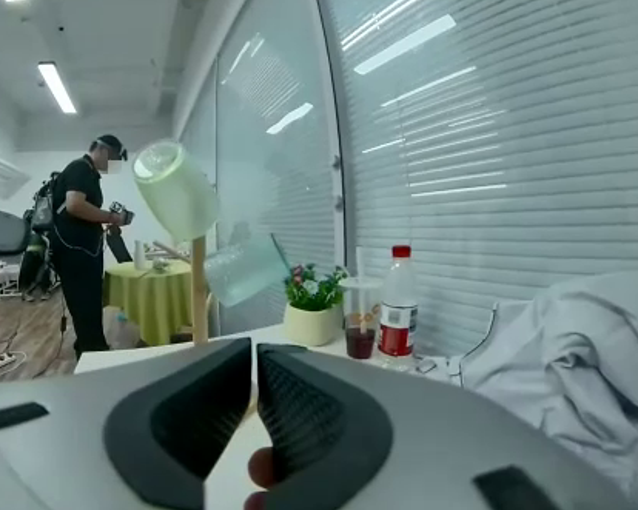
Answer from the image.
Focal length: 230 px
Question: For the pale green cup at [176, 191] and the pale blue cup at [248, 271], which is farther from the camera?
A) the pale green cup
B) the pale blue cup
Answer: B)

